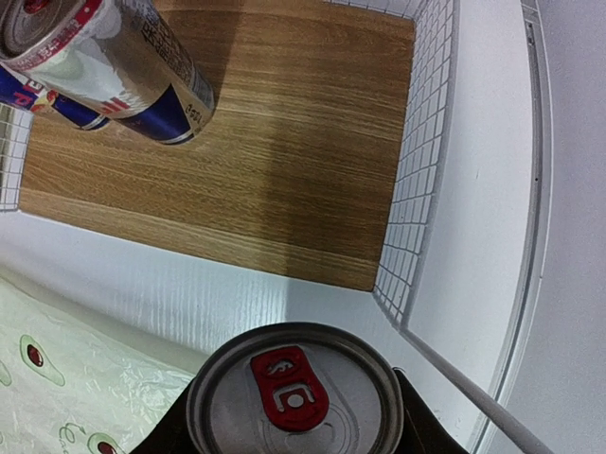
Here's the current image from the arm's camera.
- Report the depth value at the spot at [133, 389].
- Roughly 21.6 cm.
- Need the closer of the spot at [219, 38] and the spot at [308, 398] to the camera.
- The spot at [308, 398].
- What's the distance to the spot at [24, 326] from the camera position?
- Roughly 21.4 cm.
- Now find how far the spot at [71, 382] is from the spot at [308, 398].
- Roughly 26.6 cm.
- I want to know how far the spot at [71, 382] is from the camera.
- Roughly 21.8 cm.
- Find the depth of the spot at [267, 130].
- Roughly 19.9 cm.
- What's the camera's distance to the spot at [463, 177]?
- Roughly 20.5 cm.
